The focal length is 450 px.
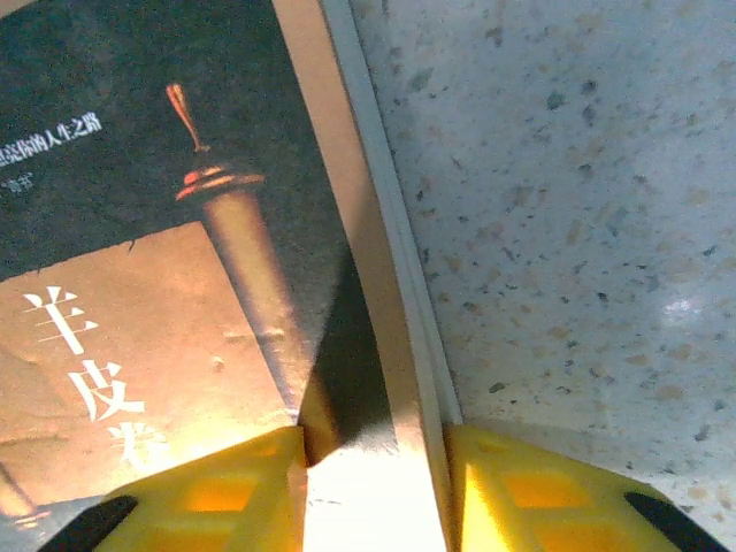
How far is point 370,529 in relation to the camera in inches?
3.82

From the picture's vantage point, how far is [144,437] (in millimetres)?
102

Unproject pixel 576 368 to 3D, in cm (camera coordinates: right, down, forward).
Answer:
(3.8, 1.6, 8.3)

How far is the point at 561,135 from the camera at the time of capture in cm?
6.8

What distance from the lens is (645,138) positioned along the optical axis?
6.5cm

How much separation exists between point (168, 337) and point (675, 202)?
92 millimetres

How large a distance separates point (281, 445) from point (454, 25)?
74 millimetres

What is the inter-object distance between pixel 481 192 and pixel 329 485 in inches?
2.67

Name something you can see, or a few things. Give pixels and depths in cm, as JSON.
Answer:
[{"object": "book", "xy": [139, 230], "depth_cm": 8.2}]

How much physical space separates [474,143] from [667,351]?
49mm

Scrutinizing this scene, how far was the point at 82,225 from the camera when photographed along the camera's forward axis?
0.084m

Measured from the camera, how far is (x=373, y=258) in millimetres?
74

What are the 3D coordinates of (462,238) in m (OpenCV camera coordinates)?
(0.016, -0.007, 0.080)

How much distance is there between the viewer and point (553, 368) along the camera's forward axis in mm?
84

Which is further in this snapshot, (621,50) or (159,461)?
(159,461)

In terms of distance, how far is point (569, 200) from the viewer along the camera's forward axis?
72 millimetres

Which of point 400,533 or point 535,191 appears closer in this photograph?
point 535,191
